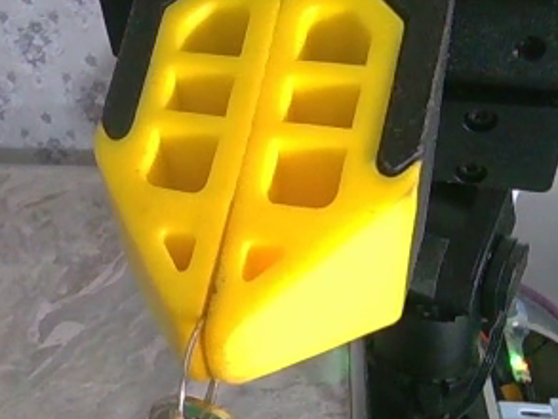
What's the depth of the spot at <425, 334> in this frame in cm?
44.9 centimetres
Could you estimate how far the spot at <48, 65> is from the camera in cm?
74.9 centimetres
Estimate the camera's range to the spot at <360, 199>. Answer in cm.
10.7 centimetres
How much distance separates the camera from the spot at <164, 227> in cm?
10.9 centimetres
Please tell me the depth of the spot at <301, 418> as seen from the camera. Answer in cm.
47.0 centimetres
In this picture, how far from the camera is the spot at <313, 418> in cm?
47.1 centimetres
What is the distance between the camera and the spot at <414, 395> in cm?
47.2 centimetres
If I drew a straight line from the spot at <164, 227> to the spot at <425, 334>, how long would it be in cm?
36.1 centimetres
